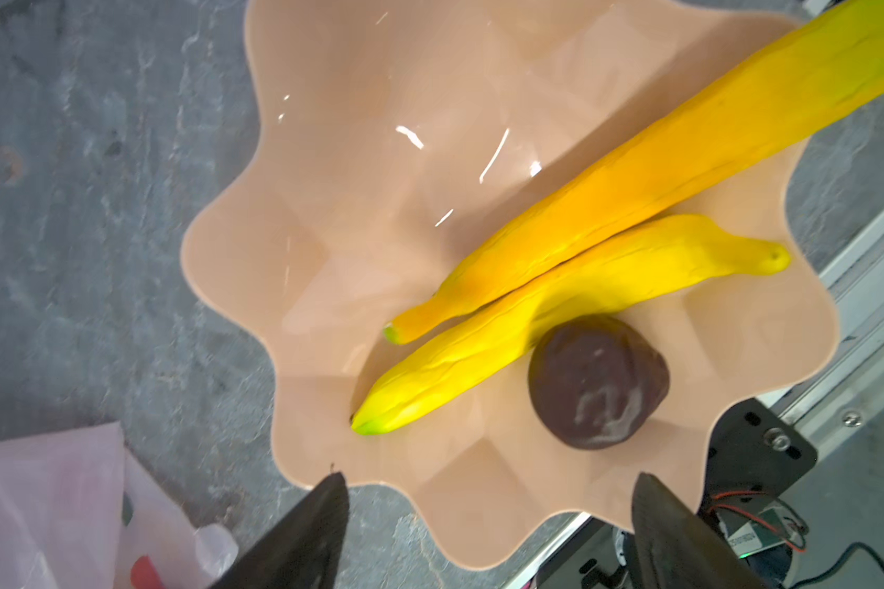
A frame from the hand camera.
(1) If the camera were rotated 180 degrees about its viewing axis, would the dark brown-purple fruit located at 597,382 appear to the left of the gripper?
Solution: yes
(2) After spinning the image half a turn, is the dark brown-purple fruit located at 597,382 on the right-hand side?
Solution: no
